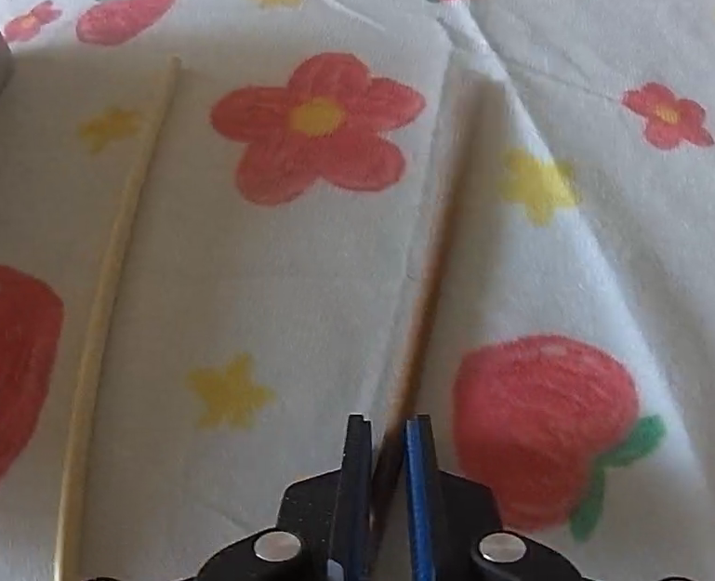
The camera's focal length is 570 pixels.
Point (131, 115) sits 18.8 cm from the camera.
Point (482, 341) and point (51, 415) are 11.6 cm apart.
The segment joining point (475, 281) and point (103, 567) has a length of 12.0 cm.
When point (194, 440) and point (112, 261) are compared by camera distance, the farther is point (112, 261).
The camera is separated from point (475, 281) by 14.8 cm.
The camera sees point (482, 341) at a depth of 14.0 cm.
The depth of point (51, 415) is 13.6 cm.
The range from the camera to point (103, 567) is 11.7 cm.
